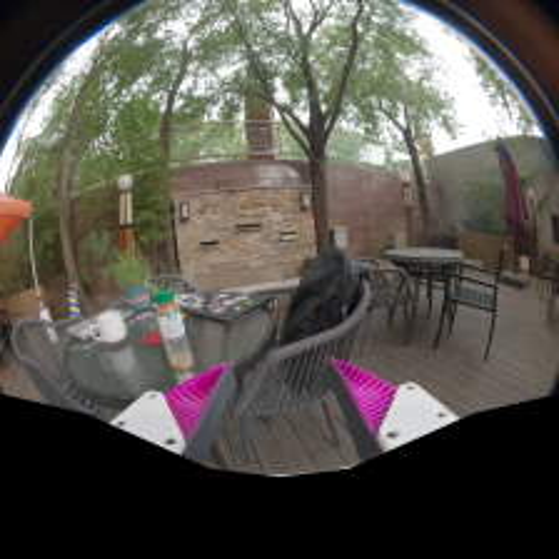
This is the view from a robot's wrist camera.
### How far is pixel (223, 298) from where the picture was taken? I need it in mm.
Pixel (223, 298) sits about 833 millimetres away.

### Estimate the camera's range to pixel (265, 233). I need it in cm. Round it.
About 395 centimetres.

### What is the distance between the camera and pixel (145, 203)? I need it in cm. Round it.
Close to 259 centimetres.

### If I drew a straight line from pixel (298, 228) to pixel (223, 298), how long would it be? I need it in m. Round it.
3.56 metres or so.

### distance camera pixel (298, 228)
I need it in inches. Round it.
Maybe 165 inches.

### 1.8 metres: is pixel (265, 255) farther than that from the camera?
Yes.

